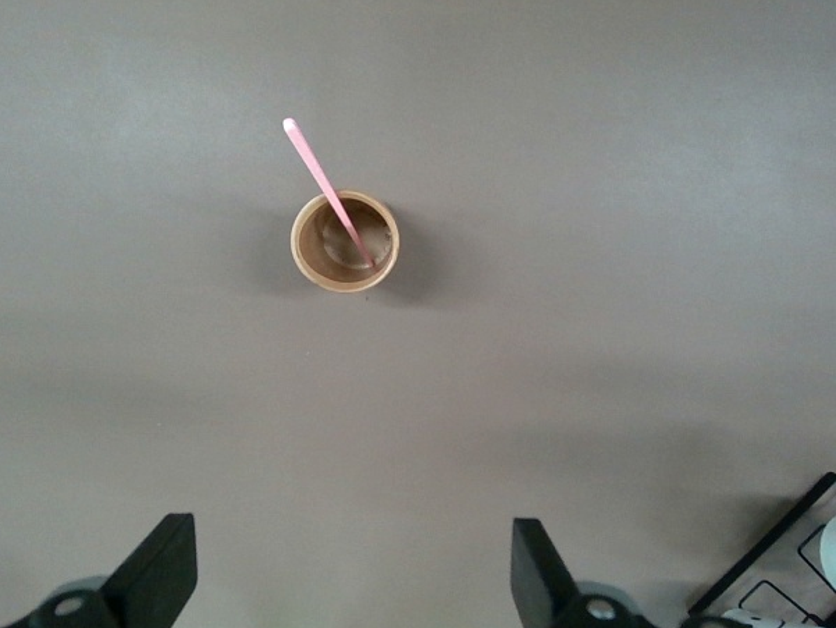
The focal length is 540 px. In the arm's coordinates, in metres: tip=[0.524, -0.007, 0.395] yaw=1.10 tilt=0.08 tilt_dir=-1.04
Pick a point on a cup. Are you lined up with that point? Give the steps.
Cup: pixel (317, 261)
Spot straight below the gripper: (397, 320)
Gap right in the image ~ -0.066 m
Gap up in the image ~ 0.065 m
Image right, in the arm's axes = (cos(yaw), sin(yaw)) = (cos(1.10), sin(1.10)) = (0.454, 0.891)
Image up, in the arm's axes = (-sin(yaw), cos(yaw)) = (-0.891, 0.454)
Move = gap right * image right + gap up * image up = -0.066 * (0.454, 0.891) + 0.065 * (-0.891, 0.454) = (-0.088, -0.029) m
Target = tip + move = (0.524, -0.007) + (-0.088, -0.029) = (0.436, -0.036) m
Length of the move = sqrt((-0.088)**2 + (-0.029)**2) = 0.093 m
Lined up (within 0.02 m)? 0.093 >= 0.02, so no
